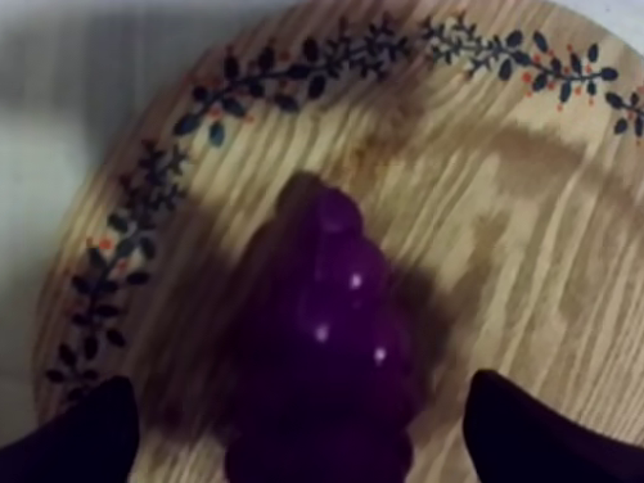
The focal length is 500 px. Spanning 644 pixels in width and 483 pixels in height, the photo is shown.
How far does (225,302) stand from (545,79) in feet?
0.476

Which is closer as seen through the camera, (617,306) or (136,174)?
(136,174)

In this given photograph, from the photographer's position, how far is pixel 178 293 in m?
0.170

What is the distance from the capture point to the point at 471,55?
16.5 centimetres

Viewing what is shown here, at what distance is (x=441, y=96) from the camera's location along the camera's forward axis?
167 mm

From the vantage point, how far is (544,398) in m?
0.192

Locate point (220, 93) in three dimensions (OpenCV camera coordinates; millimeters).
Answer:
(-34, -50, 159)

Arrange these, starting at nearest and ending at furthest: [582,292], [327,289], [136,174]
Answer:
1. [327,289]
2. [136,174]
3. [582,292]

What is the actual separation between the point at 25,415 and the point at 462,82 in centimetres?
22.3

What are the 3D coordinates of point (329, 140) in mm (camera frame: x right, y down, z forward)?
(3, -34, 167)

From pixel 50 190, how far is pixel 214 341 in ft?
0.275

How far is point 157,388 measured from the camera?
177mm

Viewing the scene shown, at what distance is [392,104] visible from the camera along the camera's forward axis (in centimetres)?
16.6

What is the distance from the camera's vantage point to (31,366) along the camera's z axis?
0.543 feet

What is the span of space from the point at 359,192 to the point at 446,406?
9.4 centimetres

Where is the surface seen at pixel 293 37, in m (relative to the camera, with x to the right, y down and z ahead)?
(-0.009, -0.069, 0.159)

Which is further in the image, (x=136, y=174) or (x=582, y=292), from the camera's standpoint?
(x=582, y=292)

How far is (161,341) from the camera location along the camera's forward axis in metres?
0.173

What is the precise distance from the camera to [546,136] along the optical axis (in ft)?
0.567

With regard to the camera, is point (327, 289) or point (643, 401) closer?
point (327, 289)

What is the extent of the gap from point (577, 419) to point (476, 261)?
0.316 feet

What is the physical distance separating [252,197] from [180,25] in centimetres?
6.8

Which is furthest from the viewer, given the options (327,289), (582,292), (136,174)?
(582,292)
